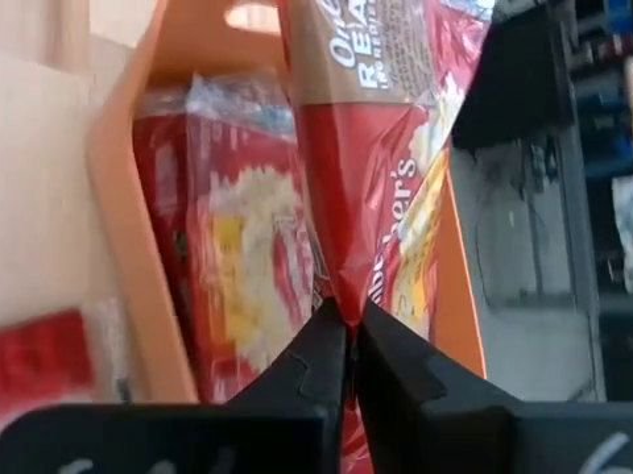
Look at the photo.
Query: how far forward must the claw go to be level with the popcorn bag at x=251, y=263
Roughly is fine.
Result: Roughly 11 cm.
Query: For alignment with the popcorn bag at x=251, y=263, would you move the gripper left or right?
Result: Left, that's it.
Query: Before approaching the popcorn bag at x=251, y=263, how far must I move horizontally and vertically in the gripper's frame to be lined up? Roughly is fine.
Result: Move 4 cm to the left and 3 cm down.
